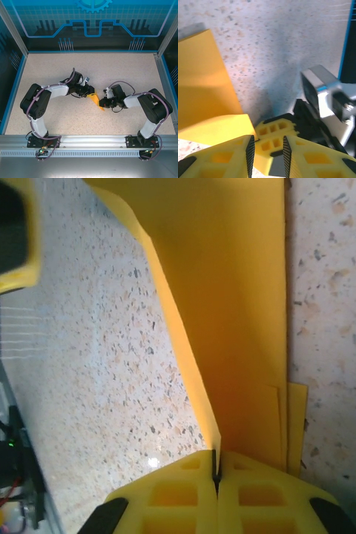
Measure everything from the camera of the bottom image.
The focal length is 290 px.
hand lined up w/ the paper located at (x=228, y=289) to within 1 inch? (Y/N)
N
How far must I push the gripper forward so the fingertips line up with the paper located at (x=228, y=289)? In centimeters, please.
2.1 centimeters
